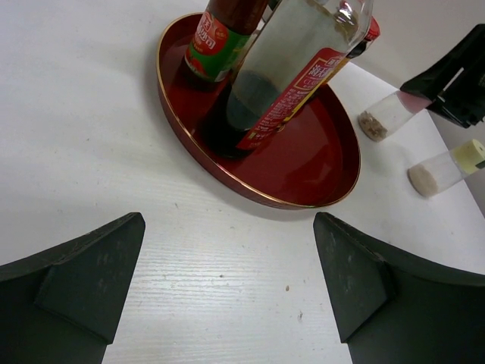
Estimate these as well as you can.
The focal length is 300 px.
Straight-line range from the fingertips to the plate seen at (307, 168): twenty-five centimetres.
